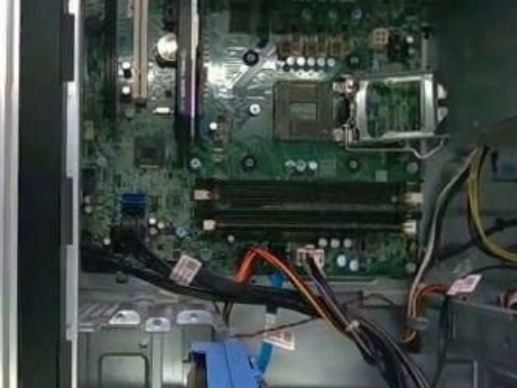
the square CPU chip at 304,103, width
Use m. 0.042 m.
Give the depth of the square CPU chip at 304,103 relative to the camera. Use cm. 44.6 cm.
